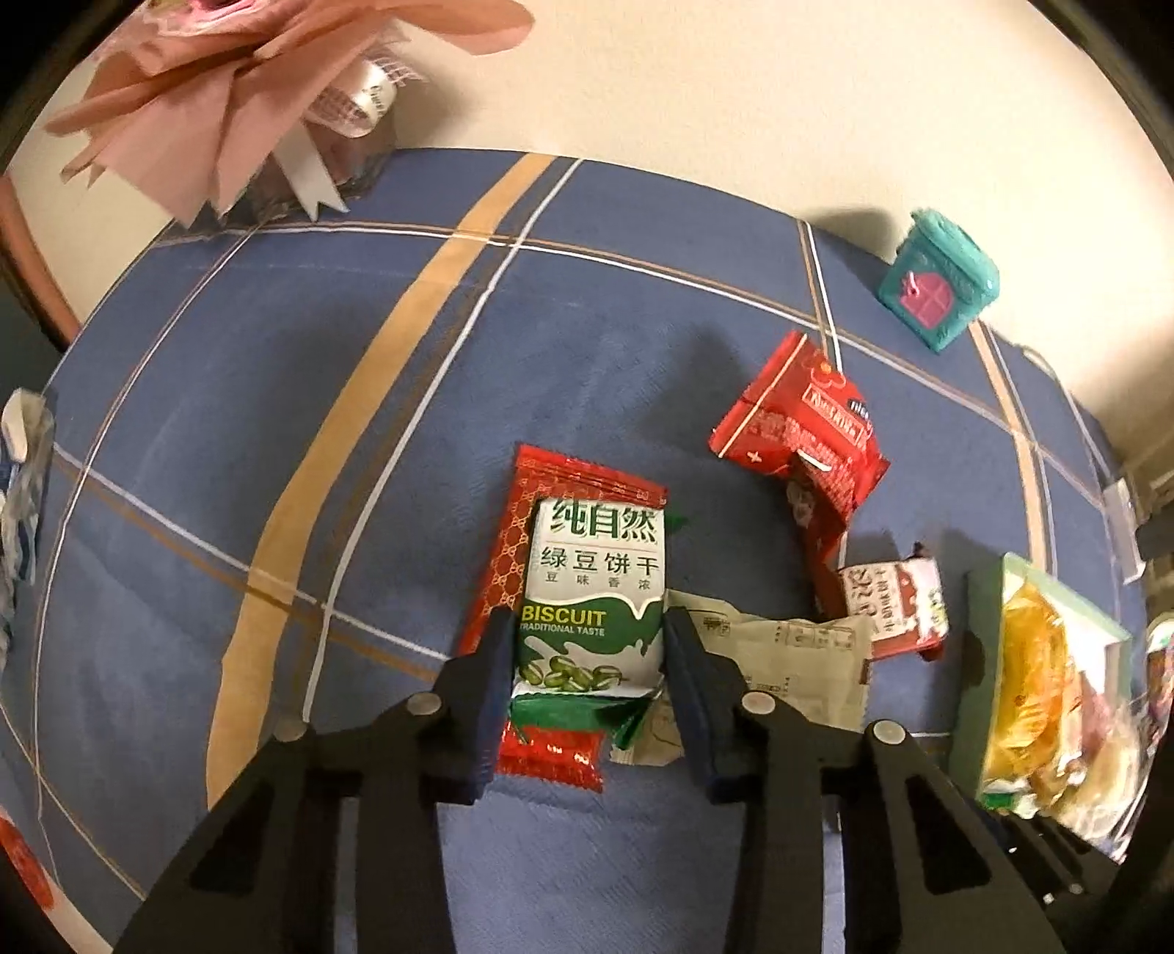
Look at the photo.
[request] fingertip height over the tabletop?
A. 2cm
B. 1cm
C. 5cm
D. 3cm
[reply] D.
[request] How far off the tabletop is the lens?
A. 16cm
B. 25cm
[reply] A.
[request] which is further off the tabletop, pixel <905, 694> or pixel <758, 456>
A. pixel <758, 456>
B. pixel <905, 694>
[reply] A.
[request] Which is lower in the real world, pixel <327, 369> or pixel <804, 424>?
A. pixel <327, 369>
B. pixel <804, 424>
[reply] A.
